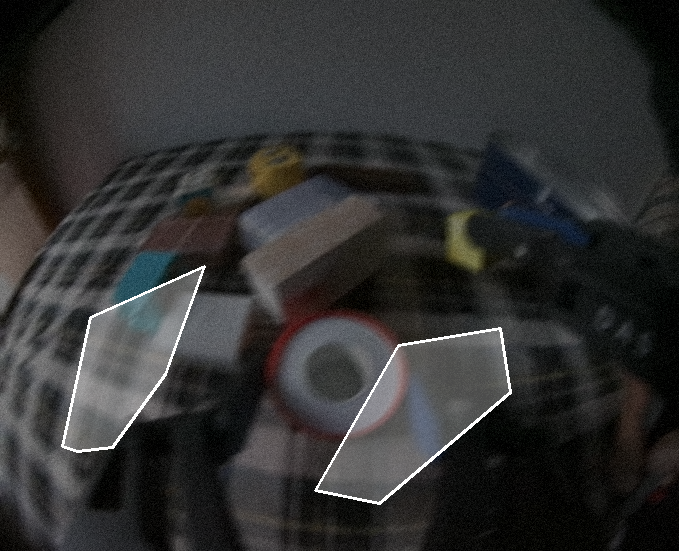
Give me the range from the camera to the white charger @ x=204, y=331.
11.1 centimeters
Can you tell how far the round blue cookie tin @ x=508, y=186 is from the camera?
16.3 centimeters
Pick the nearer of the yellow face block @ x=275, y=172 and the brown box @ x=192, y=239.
The brown box
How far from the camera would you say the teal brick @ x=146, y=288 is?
11.5 centimeters
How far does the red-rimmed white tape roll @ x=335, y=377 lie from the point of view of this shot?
10.8 centimeters
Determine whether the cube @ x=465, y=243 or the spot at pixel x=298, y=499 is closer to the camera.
The spot at pixel x=298, y=499
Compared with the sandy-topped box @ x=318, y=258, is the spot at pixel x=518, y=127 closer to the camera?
No
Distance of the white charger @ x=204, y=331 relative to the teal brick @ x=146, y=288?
4.6 centimeters
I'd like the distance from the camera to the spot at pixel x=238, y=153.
29.3 centimeters
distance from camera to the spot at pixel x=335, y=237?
12.2 centimeters
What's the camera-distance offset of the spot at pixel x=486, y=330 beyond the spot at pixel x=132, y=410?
3.7 centimeters
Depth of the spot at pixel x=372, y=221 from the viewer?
13.2 centimeters
